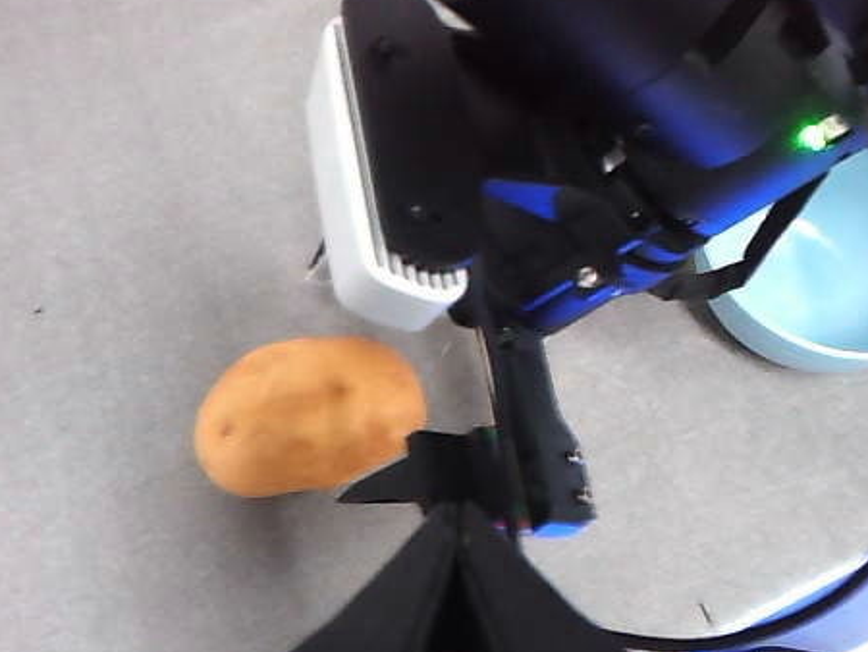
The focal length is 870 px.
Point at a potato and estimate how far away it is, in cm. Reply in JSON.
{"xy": [307, 413], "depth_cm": 33.3}
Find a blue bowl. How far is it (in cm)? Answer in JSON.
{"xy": [834, 303], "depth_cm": 42.3}
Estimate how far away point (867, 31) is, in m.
0.171
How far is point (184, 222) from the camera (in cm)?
43.4
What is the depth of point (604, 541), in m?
0.375
